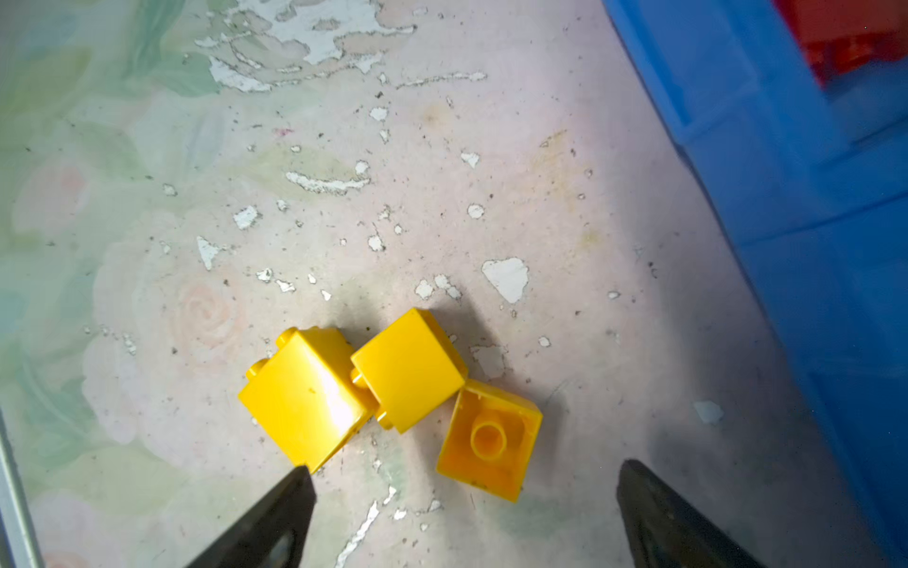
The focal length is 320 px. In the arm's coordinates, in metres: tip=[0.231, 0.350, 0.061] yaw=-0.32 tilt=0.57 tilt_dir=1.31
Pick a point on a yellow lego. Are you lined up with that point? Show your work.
Yellow lego: pixel (487, 450)
Going straight down, the gripper lands at: (461, 444)
Offset right in the image ~ 0.010 m
Offset up in the image ~ -0.001 m
Image right, in the arm's axes = (cos(yaw), sin(yaw)) = (cos(-0.32), sin(-0.32)) = (0.949, -0.315)
Image up, in the arm's axes = (-sin(yaw), cos(yaw)) = (0.315, 0.949)
Move = offset right * image right + offset up * image up = 0.010 * (0.949, -0.315) + (-0.001) * (0.315, 0.949) = (0.009, -0.004) m
Goal = tip + move = (0.231, 0.350) + (0.009, -0.004) = (0.240, 0.346) m
Distance to move = sqrt(0.009**2 + (-0.004)**2) = 0.010 m
Lined up (within 0.02 m)? 0.010 < 0.02, so yes
